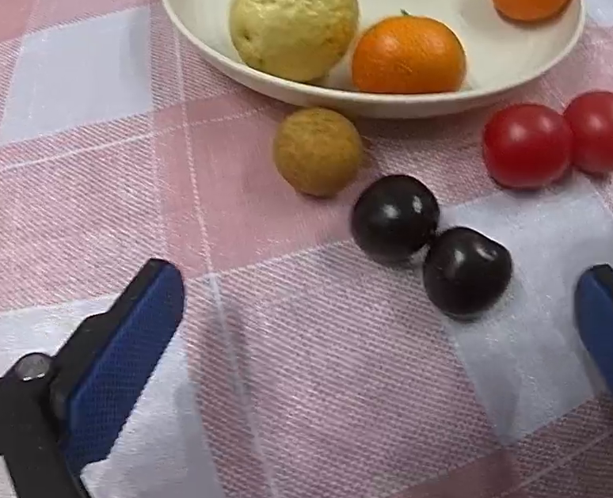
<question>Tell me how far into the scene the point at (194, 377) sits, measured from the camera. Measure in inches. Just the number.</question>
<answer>5.3</answer>
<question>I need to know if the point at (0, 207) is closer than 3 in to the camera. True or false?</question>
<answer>false</answer>
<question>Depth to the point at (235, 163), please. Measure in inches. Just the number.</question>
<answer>6.6</answer>
